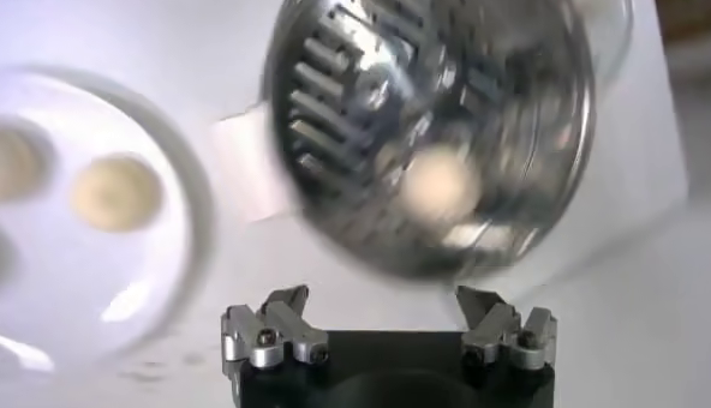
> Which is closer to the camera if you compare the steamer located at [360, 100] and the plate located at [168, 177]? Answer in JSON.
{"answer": "steamer"}
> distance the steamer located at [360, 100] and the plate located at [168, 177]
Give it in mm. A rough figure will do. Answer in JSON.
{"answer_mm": 240}
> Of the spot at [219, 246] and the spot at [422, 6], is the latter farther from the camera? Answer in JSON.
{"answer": false}
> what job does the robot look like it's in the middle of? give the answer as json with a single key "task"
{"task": "moving round bun-like items between a plate and a steamer"}
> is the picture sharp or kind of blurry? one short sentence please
it's pretty blurry, especially around the upper middle of the picture.
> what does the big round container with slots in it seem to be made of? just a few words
shiny metal, probably stainless steel
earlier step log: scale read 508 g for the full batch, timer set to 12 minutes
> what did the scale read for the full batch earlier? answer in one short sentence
the scale read 508 g for the full batch.
